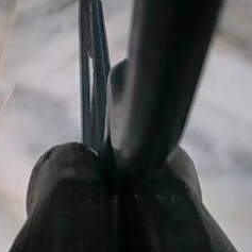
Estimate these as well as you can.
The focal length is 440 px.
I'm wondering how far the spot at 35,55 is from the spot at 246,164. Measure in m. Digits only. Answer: 0.430
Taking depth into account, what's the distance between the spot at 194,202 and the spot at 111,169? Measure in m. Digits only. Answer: 0.015
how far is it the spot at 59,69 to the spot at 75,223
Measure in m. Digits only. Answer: 0.764
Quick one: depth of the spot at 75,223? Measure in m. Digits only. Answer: 0.060
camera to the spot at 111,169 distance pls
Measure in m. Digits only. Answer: 0.074
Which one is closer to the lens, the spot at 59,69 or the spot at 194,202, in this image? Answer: spot at 194,202
